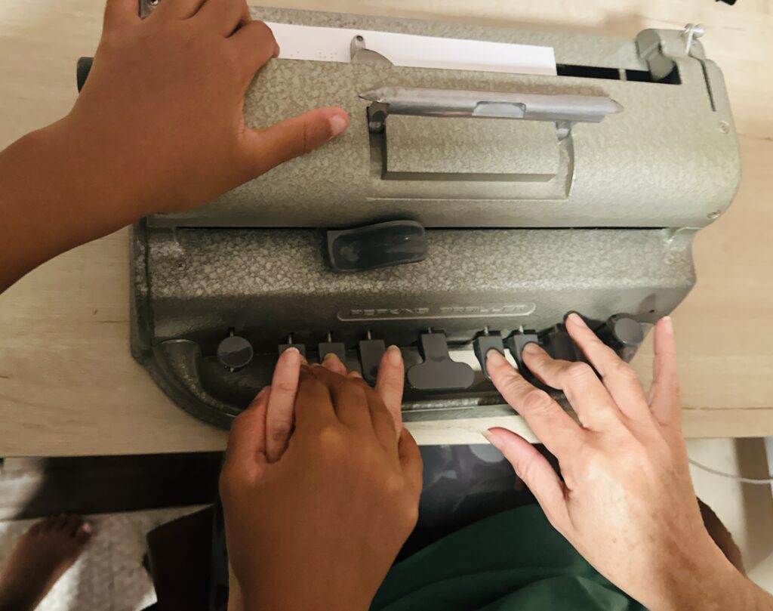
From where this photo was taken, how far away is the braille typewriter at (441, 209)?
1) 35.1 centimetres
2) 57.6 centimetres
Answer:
2
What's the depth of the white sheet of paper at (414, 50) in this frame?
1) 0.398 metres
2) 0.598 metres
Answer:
2
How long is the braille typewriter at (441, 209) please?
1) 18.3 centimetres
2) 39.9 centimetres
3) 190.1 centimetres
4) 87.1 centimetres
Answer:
2
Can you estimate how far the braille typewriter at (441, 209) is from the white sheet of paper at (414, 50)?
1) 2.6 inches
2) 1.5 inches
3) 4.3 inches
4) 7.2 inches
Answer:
3
